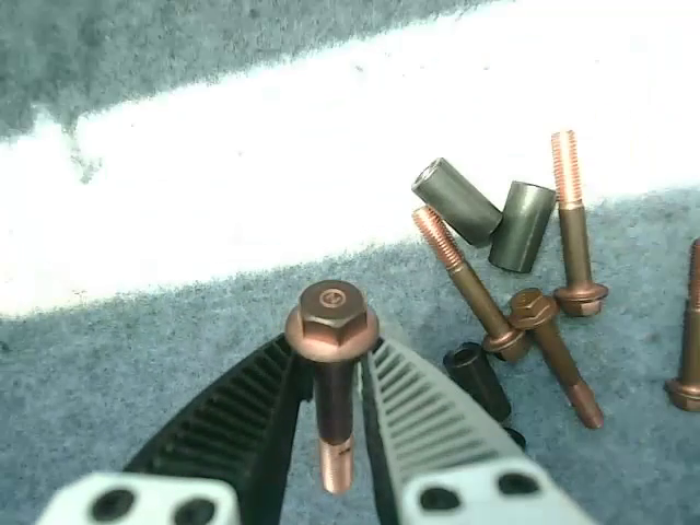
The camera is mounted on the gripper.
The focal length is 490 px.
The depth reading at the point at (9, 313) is 0.23 m.
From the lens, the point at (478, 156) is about 0.20 m away.
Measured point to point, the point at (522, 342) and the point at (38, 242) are 0.22 m apart.
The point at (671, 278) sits 0.21 m from the camera.
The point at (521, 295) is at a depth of 0.21 m.
